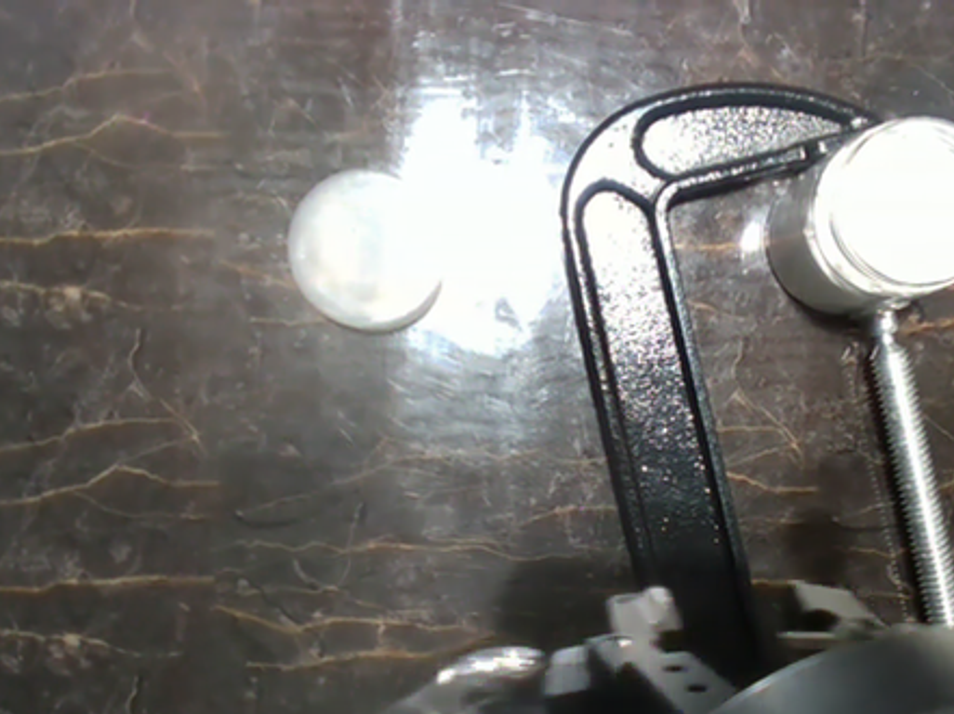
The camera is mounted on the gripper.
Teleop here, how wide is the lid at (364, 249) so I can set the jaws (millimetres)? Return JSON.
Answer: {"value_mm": 62}
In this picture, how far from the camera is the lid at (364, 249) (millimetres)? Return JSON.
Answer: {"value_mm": 402}
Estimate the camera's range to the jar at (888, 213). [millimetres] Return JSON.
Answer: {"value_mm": 353}
